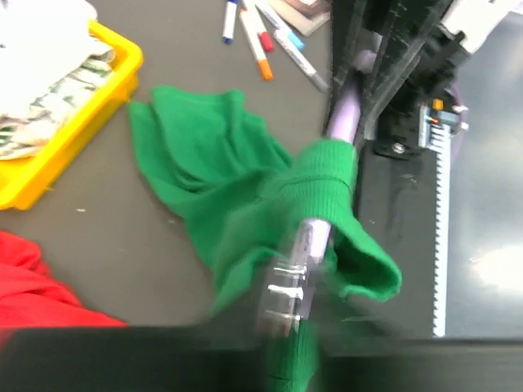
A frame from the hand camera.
gripper lateral delta to the yellow bin at 31,180:
left by 28 centimetres
fingertip distance (the green cloth at 211,161):
34 centimetres
the yellow bin at 31,180 ahead of fingertips along the gripper's axis:
20 centimetres
